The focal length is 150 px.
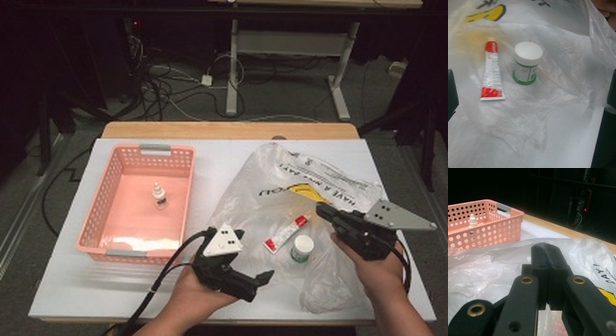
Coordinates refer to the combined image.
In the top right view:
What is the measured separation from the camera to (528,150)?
180 mm

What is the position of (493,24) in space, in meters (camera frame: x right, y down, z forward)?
(-0.084, -0.129, 0.324)

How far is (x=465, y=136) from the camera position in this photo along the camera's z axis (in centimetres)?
17.6

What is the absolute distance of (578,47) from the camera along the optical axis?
1.080 feet

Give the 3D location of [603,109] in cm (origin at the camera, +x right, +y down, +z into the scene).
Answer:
(10.9, 3.9, 23.7)

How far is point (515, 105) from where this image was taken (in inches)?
8.46

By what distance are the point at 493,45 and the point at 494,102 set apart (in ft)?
0.369

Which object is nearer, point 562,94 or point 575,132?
point 575,132

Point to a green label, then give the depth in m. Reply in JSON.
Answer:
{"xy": [525, 73], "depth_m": 0.227}

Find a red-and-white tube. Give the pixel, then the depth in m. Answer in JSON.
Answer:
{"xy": [492, 72], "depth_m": 0.236}

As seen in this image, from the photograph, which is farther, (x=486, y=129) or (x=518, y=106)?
(x=518, y=106)

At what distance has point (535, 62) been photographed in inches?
8.35

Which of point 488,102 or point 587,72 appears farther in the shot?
point 587,72

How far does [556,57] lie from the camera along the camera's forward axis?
29.8cm

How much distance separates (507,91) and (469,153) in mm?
95

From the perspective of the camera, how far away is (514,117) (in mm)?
202

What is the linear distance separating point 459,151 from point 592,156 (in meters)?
0.157

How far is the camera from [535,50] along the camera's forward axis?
220 millimetres
